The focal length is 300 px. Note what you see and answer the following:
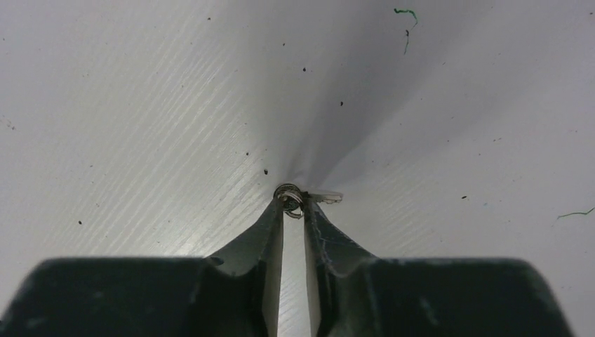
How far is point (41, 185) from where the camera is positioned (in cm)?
16.2

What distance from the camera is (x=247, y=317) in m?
0.058

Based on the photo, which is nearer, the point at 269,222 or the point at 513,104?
the point at 269,222

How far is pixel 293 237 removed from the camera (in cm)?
16.9

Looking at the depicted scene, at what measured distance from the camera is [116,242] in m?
0.176

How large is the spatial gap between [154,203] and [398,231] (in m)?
0.134

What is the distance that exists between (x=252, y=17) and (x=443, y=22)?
0.079m

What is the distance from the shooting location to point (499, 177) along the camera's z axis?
15.0cm

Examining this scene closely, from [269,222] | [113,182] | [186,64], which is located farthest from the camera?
[113,182]

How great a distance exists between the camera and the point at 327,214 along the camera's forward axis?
163 mm

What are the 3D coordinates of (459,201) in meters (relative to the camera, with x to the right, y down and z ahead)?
(0.085, 0.016, 0.157)

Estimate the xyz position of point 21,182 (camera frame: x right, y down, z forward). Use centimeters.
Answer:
(-14.8, 0.7, 16.2)

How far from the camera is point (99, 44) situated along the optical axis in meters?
0.132

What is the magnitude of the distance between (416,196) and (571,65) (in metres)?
0.085

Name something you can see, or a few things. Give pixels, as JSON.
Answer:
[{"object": "stray green thread", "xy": [404, 10]}]

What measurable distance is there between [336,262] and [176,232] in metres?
0.125

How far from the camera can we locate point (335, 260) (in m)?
0.076
